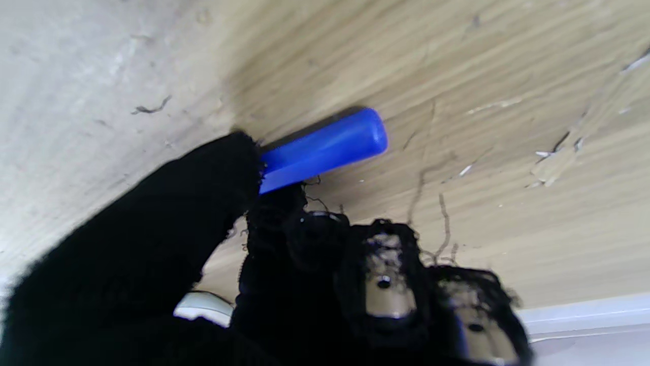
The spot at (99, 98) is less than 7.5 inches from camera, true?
Yes.

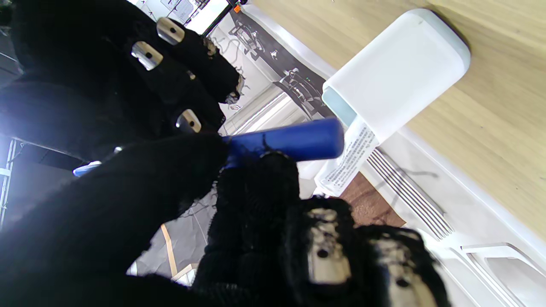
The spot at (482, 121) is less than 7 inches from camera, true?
No.

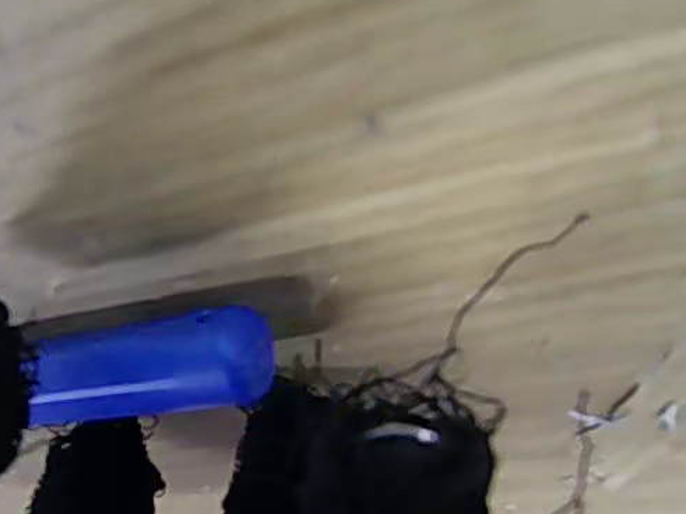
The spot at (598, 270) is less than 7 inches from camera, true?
Yes.

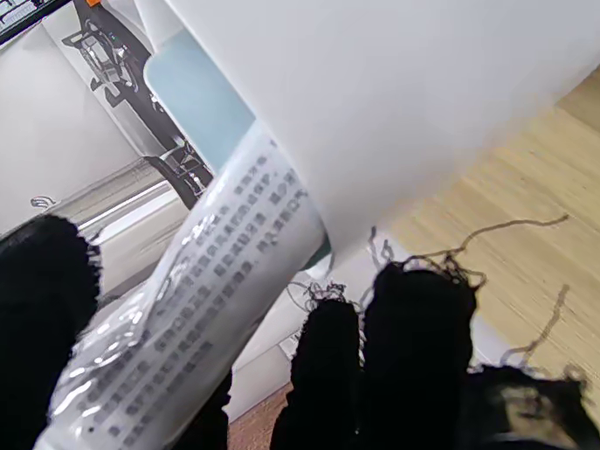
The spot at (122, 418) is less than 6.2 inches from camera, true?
Yes.

